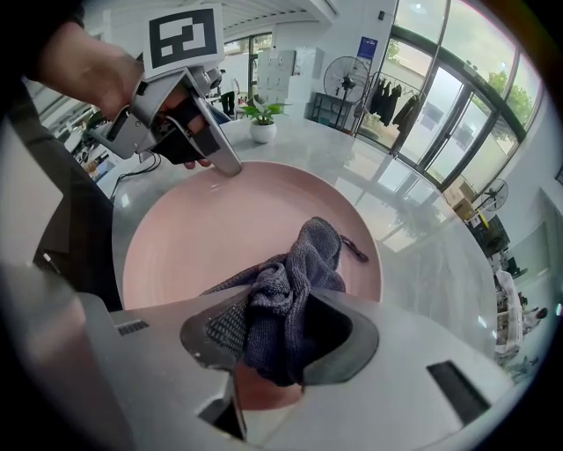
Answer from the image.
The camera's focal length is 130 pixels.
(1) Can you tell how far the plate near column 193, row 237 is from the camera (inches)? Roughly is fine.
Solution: 5 in.
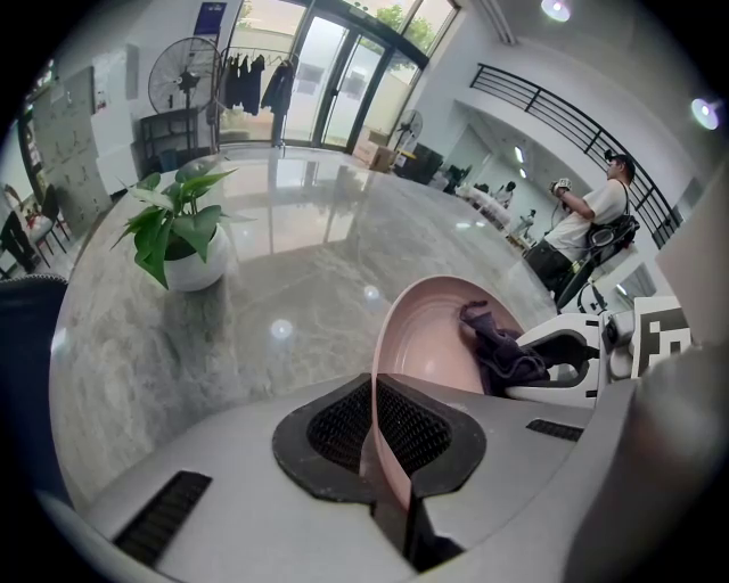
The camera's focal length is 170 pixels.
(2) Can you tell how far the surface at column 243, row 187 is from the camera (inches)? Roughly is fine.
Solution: 8 in.
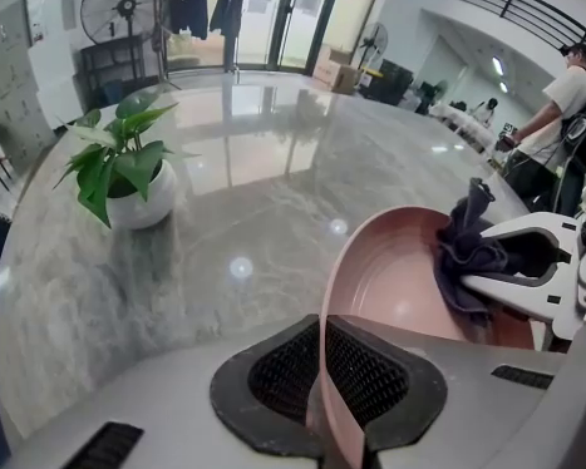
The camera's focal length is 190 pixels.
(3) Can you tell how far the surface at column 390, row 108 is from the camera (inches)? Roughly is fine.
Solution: 18 in.
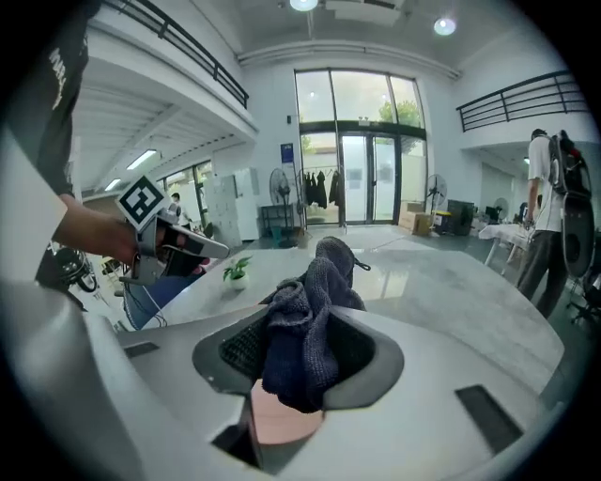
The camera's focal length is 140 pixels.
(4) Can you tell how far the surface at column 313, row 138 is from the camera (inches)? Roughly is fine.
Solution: 119 in.
